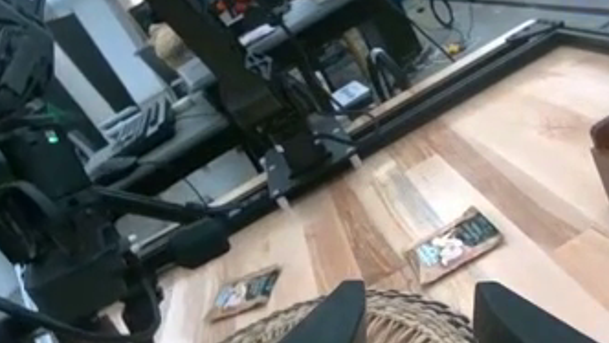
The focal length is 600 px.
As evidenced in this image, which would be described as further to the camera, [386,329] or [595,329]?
[386,329]

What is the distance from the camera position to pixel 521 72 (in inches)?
29.51

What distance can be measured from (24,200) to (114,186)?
2.479ft

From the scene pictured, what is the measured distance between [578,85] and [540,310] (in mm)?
612

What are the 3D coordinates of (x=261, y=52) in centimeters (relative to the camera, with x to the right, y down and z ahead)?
(-4.8, -13.9, 71.5)

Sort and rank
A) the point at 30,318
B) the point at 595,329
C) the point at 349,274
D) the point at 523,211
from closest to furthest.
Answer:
the point at 595,329 → the point at 30,318 → the point at 523,211 → the point at 349,274

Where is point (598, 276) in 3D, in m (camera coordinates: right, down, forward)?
(0.191, 0.068, 0.366)

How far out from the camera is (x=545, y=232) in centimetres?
43.6

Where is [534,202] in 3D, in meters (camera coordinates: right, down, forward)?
(0.192, 0.026, 0.479)

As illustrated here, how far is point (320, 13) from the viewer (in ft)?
3.824

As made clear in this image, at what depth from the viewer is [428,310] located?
425 millimetres

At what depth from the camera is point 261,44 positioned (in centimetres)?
71.5

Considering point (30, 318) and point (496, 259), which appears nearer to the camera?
point (30, 318)

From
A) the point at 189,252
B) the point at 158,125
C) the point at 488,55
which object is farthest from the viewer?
the point at 158,125

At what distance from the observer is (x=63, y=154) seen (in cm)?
40.7

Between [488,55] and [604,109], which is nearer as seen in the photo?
[604,109]

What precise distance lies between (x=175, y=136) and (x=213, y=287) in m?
0.602

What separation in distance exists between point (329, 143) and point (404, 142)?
99 mm

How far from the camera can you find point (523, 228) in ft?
1.493

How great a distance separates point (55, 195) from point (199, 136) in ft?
2.491

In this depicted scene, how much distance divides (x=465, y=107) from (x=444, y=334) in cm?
42.4

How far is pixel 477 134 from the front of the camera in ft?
2.159

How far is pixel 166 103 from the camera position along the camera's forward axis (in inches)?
57.29
